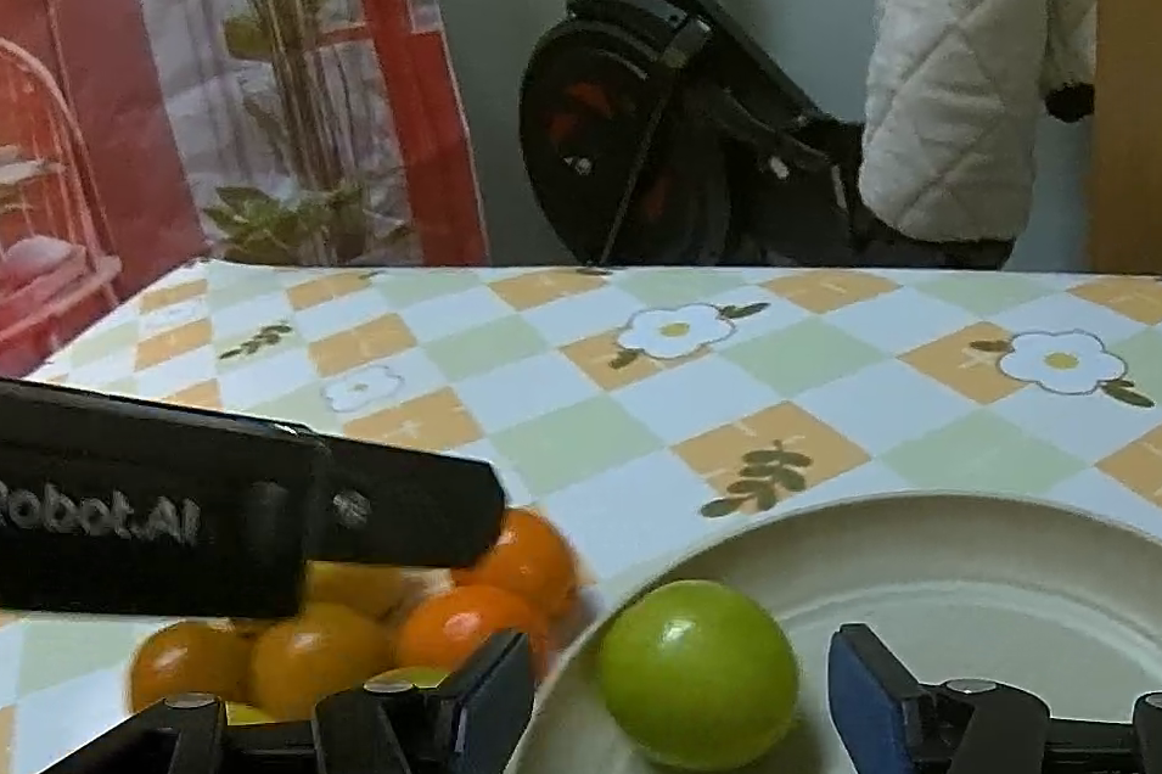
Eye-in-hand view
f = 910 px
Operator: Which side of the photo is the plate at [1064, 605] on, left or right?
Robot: right
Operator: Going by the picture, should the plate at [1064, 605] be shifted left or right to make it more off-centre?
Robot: right
